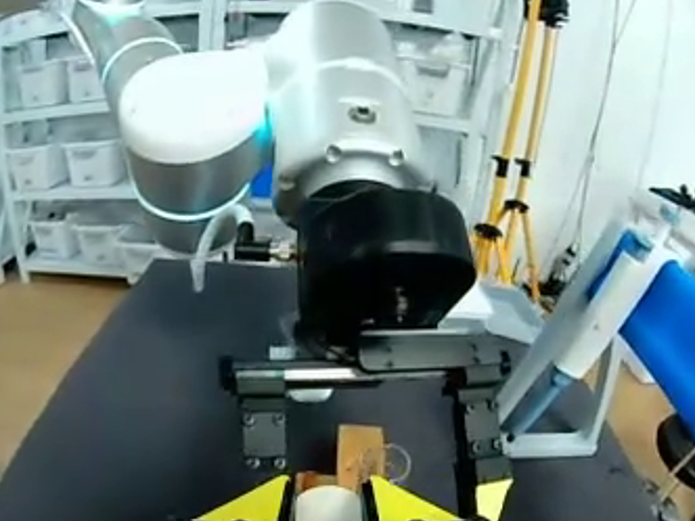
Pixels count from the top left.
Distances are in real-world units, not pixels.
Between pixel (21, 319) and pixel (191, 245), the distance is 6.6 feet.
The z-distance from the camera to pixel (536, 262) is 8.4 feet.
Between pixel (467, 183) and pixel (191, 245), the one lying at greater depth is pixel (467, 183).
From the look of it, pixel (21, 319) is 5.7 feet from the camera.
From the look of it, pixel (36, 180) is 5.9 feet from the camera.
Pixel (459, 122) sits 5.6 feet from the camera.
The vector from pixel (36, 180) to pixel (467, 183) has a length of 7.2 feet.
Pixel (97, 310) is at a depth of 6.1 feet.
